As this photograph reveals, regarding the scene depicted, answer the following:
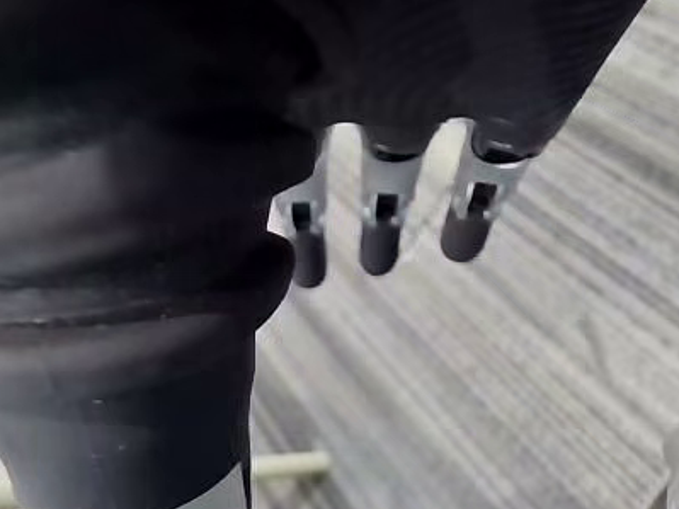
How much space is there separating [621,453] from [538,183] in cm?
23.1

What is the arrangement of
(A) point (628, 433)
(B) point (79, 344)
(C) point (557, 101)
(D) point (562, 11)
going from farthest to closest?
1. (A) point (628, 433)
2. (C) point (557, 101)
3. (D) point (562, 11)
4. (B) point (79, 344)

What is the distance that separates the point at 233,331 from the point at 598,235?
41.7 cm

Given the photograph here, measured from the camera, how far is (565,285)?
425mm

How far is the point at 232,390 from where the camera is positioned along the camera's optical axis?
0.226 ft

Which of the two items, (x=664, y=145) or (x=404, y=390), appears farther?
(x=404, y=390)

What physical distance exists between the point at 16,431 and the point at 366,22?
6.4 cm

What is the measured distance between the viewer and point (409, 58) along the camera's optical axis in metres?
0.08

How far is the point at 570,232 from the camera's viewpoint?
0.43 meters

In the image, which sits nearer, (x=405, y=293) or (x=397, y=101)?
(x=397, y=101)

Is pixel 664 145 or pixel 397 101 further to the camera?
pixel 664 145

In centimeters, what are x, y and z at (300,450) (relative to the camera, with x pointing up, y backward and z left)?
(-22.6, -57.5, 4.5)

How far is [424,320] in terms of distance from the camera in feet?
1.65

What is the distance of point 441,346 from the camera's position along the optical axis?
48.7 centimetres

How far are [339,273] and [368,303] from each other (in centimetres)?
5.6

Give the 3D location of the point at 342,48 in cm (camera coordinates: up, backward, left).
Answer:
(2.6, -6.9, 0.0)

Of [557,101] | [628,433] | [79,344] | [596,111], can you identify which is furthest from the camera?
[596,111]

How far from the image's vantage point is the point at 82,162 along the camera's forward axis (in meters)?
0.05

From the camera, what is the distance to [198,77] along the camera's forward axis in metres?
0.05

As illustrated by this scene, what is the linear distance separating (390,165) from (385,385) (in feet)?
1.34

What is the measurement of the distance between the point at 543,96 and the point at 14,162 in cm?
8.5

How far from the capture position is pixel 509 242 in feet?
1.52

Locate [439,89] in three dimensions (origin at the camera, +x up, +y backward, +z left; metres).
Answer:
(0.028, -0.090, -0.017)
